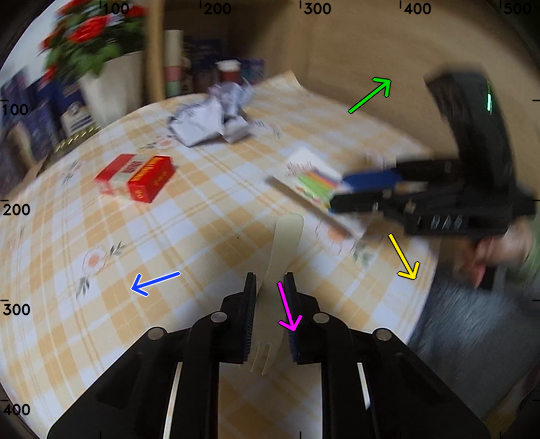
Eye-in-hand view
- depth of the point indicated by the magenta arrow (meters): 0.071
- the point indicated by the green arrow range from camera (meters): 0.438
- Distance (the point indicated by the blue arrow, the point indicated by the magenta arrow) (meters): 0.131
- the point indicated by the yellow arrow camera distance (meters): 0.162
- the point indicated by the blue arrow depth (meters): 0.133
